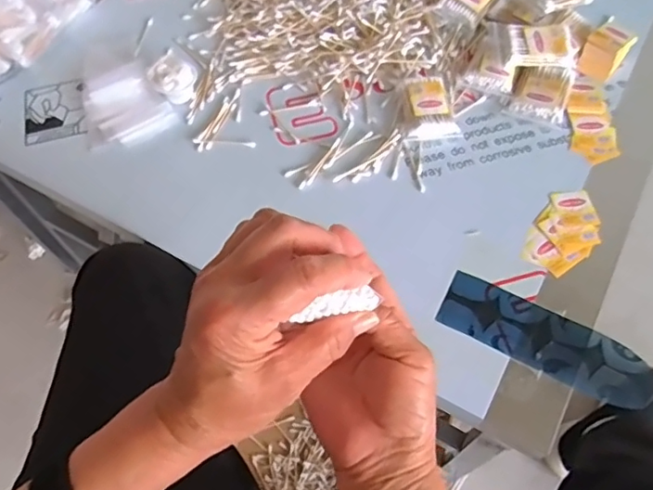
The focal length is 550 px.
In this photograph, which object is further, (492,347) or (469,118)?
(469,118)

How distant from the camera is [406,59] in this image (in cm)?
66.2

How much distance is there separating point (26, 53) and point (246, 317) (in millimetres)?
595

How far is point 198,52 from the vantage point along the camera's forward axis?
0.696 m

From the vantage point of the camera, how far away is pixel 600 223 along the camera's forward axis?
561 millimetres

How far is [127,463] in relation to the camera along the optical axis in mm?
264

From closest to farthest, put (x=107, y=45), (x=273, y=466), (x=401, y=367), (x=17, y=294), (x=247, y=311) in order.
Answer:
(x=247, y=311), (x=401, y=367), (x=107, y=45), (x=273, y=466), (x=17, y=294)

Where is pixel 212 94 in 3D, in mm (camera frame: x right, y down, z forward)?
(-136, -181, 662)

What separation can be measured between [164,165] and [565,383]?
0.463 m

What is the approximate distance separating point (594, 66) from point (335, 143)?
1.059 ft

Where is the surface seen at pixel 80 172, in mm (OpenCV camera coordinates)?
(-276, -82, 619)

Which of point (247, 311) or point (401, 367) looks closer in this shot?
point (247, 311)

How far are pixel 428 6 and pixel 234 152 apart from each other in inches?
12.71

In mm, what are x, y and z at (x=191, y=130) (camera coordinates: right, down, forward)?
(-156, -132, 635)

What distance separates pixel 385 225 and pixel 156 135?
28.1 centimetres

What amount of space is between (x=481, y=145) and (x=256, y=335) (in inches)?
17.80

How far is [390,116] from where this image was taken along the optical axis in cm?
63.5

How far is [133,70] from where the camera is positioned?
0.652 metres

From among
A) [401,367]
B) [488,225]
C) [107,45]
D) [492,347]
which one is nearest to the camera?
[401,367]

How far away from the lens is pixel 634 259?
104.3 cm

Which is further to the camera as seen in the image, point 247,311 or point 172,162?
point 172,162

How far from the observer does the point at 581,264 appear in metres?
0.542

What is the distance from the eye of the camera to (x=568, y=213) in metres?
0.567
